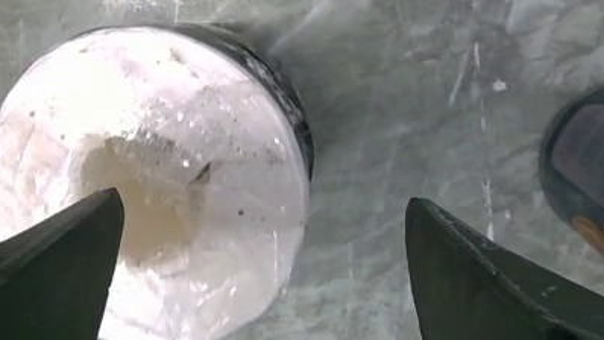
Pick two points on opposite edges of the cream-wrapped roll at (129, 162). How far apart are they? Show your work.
True span ≈ 9.3 cm
Edges: (27, 70), (275, 294)
Apparent span = √((275 - 27)² + (294 - 70)²) = 334 px
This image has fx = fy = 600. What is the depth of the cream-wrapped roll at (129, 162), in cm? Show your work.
Depth = focal length · true span / apparent span = 600 · 9.3 / 334 = 16.7 cm
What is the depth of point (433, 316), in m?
0.12
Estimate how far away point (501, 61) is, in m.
0.26
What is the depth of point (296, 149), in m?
0.17
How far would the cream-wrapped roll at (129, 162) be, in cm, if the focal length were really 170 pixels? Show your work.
Depth = focal length · true span / apparent span = 170 · 9.3 / 334 = 4.7 cm
